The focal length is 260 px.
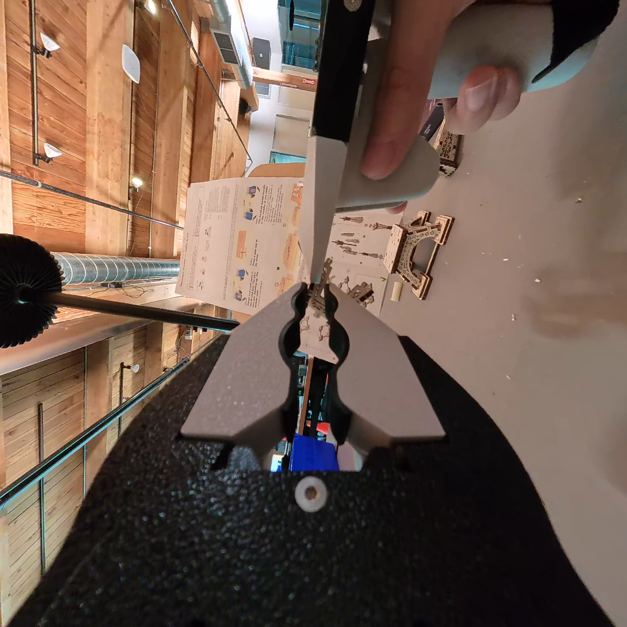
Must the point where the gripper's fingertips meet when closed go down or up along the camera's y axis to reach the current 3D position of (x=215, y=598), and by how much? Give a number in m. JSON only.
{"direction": "down", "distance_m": 0.056}

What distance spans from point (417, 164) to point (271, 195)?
469 mm

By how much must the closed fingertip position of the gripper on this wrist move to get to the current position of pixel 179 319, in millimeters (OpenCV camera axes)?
(-478, 36, 784)

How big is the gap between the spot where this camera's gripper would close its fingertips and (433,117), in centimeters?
28.0

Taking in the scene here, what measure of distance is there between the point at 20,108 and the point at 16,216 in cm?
87.6

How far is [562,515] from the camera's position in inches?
4.47

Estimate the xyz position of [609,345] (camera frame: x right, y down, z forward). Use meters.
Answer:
(0.119, 0.013, 0.106)

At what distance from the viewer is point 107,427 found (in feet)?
11.36

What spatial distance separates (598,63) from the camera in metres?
0.13

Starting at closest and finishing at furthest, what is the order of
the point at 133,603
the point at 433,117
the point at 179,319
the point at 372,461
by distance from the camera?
the point at 133,603
the point at 372,461
the point at 433,117
the point at 179,319

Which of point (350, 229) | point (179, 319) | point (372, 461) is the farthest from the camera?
point (179, 319)

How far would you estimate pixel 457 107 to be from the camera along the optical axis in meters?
0.12

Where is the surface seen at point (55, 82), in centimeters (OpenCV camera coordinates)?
(-238.9, -213.5, 243.4)

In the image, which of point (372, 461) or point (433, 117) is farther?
point (433, 117)

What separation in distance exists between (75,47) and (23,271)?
321.4 cm

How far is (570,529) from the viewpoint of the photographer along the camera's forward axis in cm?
11.0

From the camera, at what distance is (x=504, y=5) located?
0.10 metres

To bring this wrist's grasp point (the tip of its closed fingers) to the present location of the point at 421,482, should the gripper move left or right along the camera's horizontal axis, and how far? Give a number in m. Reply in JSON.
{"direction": "right", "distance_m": 0.021}

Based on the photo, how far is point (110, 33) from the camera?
104.94 inches

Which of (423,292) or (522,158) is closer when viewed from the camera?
(522,158)

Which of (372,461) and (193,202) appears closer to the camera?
(372,461)

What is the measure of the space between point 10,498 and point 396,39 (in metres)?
3.62

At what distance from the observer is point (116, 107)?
2.79m

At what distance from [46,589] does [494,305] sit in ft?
0.70

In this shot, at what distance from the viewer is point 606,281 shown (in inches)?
4.34

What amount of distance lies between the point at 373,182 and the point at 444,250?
0.17 m

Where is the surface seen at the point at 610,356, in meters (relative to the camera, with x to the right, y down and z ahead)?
(0.118, 0.017, 0.105)
